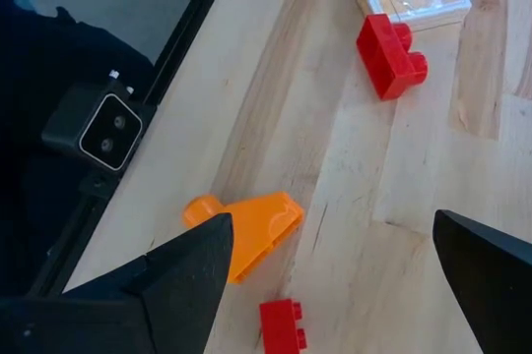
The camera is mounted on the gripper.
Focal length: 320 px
**Seen from behind a backlit sign showing this photo, does the orange toy at pixel (267, 216) appear to the right or left of the red block at pixel (396, 67)?
A. right
B. left**
A

**Would it be a mistake to describe the red block at pixel (396, 67) as being to the left of the orange toy at pixel (267, 216) in this photo?
A. yes
B. no**
A

**With scissors working down from the picture's top, which of the red block at pixel (396, 67) or the orange toy at pixel (267, 216) do they reach first?
A. the red block
B. the orange toy**
A

**If the image is revealed gradually from the bottom up, which of the orange toy at pixel (267, 216) or the red block at pixel (396, 67) appears first?
A. the orange toy
B. the red block**
A

